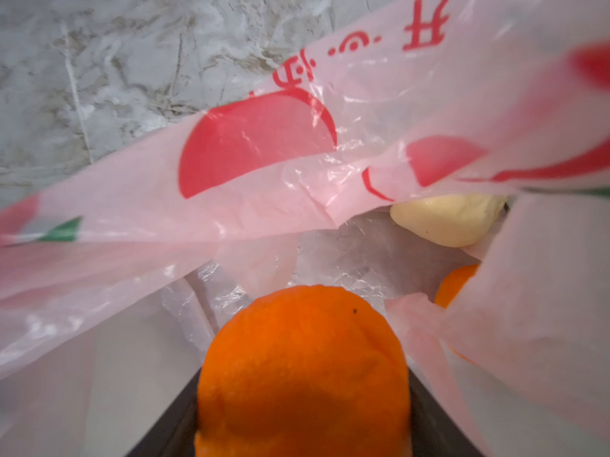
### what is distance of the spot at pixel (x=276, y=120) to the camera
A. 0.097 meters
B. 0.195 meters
A.

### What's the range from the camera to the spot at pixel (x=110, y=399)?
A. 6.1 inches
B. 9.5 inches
B.

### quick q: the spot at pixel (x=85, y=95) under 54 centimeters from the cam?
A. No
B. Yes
B.

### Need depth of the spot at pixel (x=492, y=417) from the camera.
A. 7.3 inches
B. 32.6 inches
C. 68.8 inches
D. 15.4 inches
A.

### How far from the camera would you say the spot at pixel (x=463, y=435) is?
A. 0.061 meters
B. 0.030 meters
A.

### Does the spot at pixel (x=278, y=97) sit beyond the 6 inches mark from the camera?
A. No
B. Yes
A.

